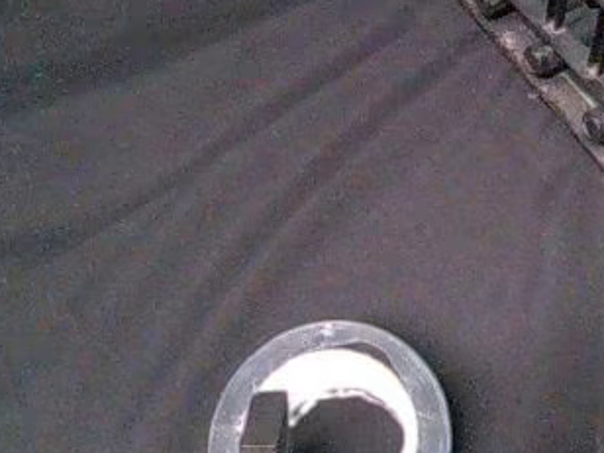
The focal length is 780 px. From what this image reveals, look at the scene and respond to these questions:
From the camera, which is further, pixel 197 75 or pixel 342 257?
pixel 197 75

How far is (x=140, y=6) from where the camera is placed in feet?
1.003

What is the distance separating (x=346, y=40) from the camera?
279mm

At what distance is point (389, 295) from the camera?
0.229m

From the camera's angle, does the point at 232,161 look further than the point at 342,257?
Yes

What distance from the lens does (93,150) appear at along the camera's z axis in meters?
0.277

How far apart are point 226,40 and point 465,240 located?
121 mm

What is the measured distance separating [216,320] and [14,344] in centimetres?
6.2

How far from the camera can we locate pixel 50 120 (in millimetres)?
287

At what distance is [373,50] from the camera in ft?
0.898

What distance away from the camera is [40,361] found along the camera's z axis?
0.798ft

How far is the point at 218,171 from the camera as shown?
0.262 m

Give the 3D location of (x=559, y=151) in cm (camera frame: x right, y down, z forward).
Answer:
(8.3, -2.4, 24.0)

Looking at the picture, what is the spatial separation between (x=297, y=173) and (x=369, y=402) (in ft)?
0.263

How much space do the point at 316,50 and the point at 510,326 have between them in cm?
12.4

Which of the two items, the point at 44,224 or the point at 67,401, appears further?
the point at 44,224

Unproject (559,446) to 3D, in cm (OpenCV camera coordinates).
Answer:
(6.8, 5.8, 20.0)

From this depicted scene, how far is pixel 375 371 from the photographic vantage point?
209 mm

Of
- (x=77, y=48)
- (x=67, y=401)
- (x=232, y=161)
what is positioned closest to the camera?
(x=67, y=401)

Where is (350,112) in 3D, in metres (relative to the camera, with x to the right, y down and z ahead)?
(0.017, -0.039, 0.263)

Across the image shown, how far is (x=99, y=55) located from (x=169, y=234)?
0.280ft

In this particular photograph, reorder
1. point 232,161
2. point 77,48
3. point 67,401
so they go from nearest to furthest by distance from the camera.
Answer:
point 67,401 → point 232,161 → point 77,48
